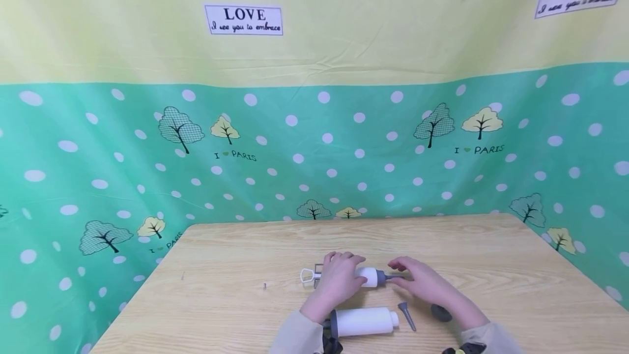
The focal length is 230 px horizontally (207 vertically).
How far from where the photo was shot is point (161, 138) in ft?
1.847

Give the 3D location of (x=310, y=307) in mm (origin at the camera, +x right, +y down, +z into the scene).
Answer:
(-12, 232, 367)

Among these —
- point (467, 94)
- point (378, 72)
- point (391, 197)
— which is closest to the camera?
point (378, 72)

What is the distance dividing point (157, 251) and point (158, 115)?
428 mm

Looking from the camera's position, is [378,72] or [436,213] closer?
[378,72]

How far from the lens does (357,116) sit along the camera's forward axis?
0.528m

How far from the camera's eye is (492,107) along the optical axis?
0.514 m

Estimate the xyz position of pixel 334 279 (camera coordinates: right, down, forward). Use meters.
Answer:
(0.029, 0.198, 0.399)

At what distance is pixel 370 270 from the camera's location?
488 millimetres

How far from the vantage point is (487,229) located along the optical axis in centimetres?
62.5

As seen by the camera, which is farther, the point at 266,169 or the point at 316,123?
the point at 266,169

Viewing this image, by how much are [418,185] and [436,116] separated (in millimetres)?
203

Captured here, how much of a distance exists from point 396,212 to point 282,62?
0.528m

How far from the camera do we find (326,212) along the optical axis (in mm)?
688

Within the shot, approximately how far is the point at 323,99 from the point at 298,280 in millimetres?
456

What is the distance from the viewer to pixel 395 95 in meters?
0.490

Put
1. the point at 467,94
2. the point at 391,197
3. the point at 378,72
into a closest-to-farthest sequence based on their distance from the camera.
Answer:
the point at 378,72
the point at 467,94
the point at 391,197

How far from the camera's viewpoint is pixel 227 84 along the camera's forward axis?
0.466 meters

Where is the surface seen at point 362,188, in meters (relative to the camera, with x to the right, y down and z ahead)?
(0.122, 0.034, 0.624)

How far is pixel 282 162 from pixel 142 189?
38.2cm

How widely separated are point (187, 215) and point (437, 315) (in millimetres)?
710

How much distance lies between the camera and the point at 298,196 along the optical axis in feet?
2.130

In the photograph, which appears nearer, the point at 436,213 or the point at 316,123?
the point at 316,123
